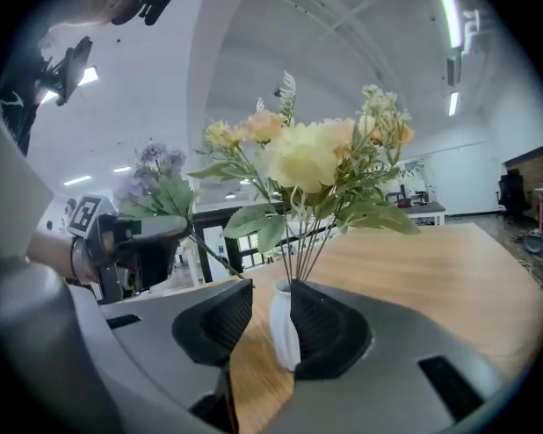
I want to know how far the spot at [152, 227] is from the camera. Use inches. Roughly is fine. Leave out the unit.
5
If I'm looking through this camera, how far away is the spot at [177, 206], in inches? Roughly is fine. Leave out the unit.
7
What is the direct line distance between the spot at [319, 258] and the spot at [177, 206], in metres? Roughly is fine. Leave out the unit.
0.51
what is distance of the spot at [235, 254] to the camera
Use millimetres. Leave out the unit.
673
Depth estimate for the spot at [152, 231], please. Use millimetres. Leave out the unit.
138
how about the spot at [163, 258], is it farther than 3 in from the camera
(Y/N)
Y
